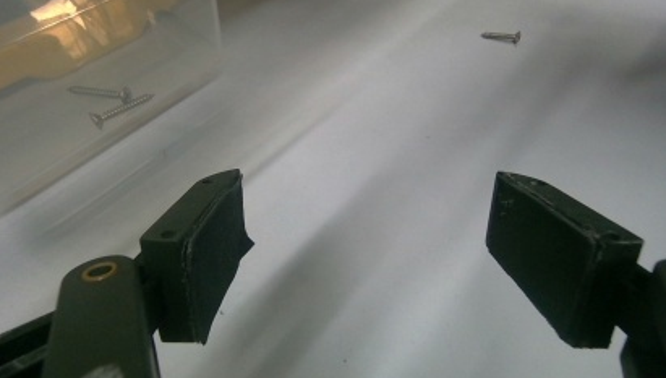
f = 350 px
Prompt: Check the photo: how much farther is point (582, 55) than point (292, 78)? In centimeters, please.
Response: 4.1 cm

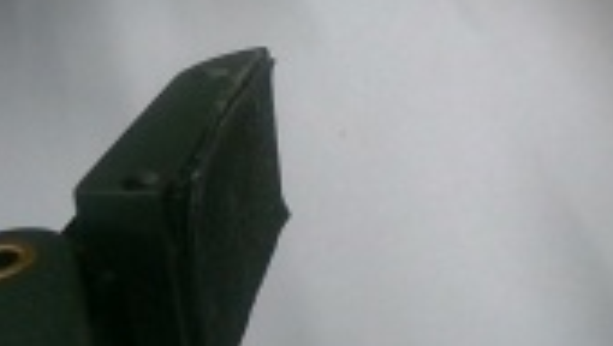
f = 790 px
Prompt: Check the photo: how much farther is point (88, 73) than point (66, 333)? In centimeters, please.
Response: 19.6 cm

